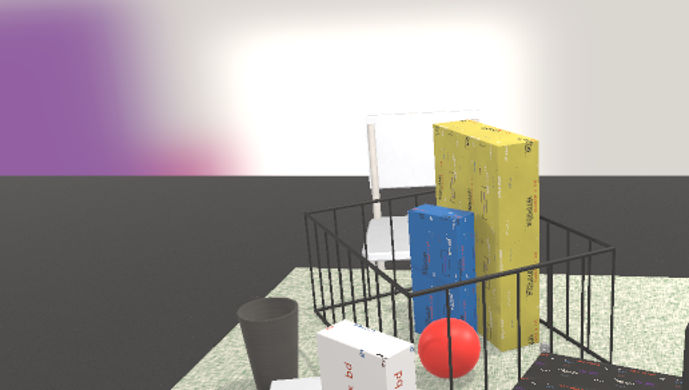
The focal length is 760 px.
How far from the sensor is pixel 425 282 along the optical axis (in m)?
1.039

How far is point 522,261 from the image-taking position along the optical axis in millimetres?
970

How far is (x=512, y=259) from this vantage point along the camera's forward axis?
3.163ft

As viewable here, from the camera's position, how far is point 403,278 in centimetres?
128.6

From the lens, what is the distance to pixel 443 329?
36.13 inches

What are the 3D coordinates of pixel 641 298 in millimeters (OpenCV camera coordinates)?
(453, 158, 1115)

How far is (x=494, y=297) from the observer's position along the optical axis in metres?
0.988

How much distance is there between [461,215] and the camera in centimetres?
98.7

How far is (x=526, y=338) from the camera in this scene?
0.999 m

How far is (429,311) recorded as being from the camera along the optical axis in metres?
1.047
